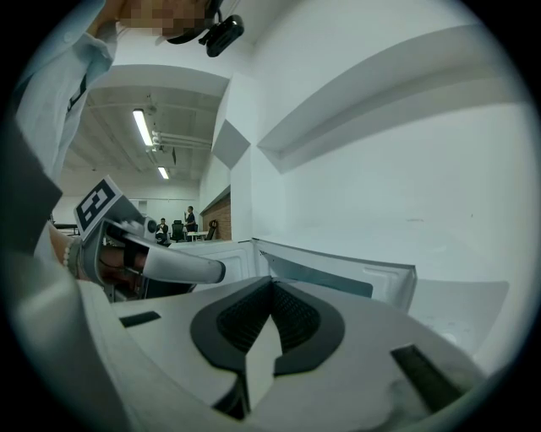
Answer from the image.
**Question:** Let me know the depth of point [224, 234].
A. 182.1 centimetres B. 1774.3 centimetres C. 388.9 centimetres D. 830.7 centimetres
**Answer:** A.

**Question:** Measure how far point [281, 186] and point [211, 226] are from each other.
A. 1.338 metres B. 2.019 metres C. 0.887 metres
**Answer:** B.

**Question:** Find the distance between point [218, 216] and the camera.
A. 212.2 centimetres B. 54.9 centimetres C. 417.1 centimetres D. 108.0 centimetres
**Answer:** A.

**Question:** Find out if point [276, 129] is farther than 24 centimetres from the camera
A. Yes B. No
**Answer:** A.

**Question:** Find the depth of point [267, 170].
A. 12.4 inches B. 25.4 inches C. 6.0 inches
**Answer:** B.

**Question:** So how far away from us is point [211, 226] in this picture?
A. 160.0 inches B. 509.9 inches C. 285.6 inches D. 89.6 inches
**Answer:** D.

